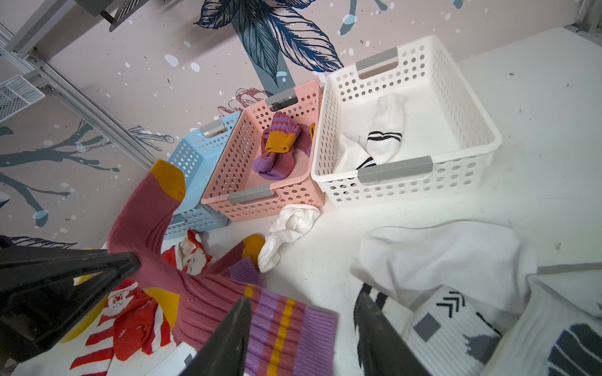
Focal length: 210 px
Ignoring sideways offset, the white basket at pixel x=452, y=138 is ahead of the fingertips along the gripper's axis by 26.7 cm.
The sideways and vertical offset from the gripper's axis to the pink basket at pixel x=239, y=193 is 10.1 cm to the left and 7.1 cm down.
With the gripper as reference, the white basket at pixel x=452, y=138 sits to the right.
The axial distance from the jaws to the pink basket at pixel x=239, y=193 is 23.0 cm.
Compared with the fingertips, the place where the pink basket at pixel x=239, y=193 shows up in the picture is higher.
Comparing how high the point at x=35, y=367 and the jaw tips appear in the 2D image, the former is lower.
